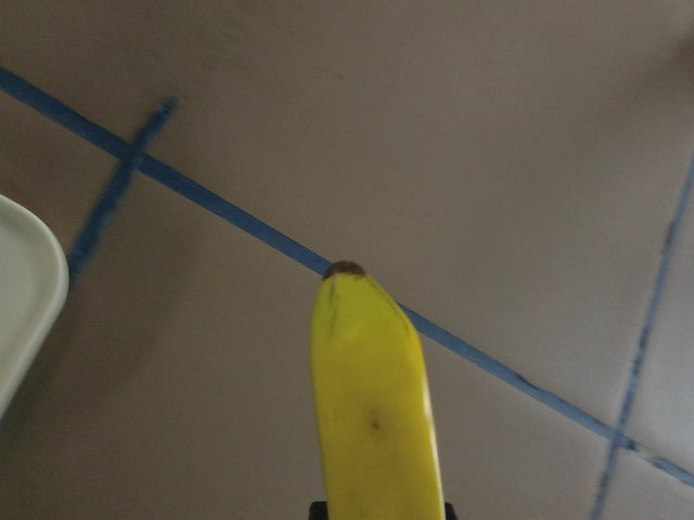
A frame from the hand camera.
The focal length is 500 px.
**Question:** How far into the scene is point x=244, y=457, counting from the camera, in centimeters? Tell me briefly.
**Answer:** Point x=244, y=457 appears at a camera distance of 28.7 cm.

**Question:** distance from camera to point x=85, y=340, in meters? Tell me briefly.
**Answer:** From where the picture was taken, point x=85, y=340 is about 0.255 m away.

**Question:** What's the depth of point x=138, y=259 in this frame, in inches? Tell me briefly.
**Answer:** The depth of point x=138, y=259 is 10.5 in.

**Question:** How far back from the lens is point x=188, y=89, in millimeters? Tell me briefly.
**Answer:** Along the camera's viewing axis, point x=188, y=89 is 277 mm out.

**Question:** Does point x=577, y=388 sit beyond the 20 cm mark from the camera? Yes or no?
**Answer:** yes

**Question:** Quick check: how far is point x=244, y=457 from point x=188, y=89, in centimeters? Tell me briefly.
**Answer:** Point x=244, y=457 and point x=188, y=89 sit about 20.9 cm from each other.

